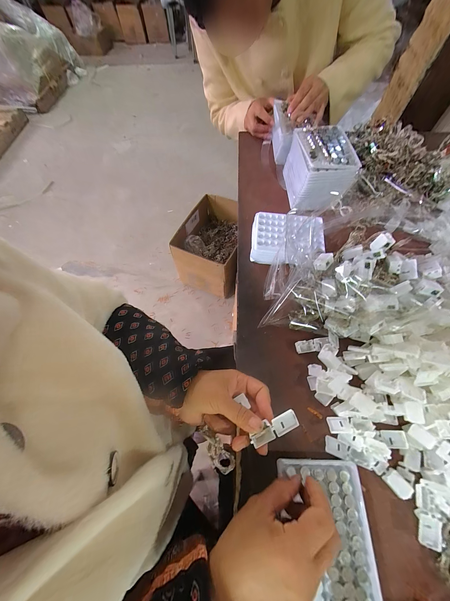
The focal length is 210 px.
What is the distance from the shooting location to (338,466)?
26.3 cm

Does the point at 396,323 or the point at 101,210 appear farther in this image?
the point at 101,210

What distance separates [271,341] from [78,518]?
0.279 metres

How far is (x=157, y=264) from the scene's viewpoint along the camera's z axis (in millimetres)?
1288

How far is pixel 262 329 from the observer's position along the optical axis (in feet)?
1.159

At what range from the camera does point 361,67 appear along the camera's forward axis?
53.2 cm

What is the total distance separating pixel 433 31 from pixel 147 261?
158.6cm

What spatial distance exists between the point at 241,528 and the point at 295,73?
3.117ft

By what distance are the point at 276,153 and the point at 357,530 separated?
0.675 m

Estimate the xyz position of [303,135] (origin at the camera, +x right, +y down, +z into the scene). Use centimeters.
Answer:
(15.7, -32.9, 42.8)

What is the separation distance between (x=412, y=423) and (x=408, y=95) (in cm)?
134.4

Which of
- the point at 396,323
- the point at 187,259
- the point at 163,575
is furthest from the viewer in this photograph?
the point at 187,259

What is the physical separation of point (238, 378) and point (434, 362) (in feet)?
0.779

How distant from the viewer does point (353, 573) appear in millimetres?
223

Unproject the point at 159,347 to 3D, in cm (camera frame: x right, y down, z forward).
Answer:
(-8.8, 6.3, 28.9)

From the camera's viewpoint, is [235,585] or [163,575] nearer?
[235,585]

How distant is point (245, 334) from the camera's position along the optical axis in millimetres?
353

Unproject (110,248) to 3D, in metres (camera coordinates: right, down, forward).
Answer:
(-0.765, -0.347, 1.425)

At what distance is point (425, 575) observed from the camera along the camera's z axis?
0.768ft

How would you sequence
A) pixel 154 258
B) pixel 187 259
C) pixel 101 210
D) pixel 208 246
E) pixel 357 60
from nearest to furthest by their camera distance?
pixel 357 60 → pixel 187 259 → pixel 208 246 → pixel 154 258 → pixel 101 210

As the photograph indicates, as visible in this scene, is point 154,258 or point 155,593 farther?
point 154,258

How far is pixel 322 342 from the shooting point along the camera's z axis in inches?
13.36

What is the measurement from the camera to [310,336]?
338 millimetres
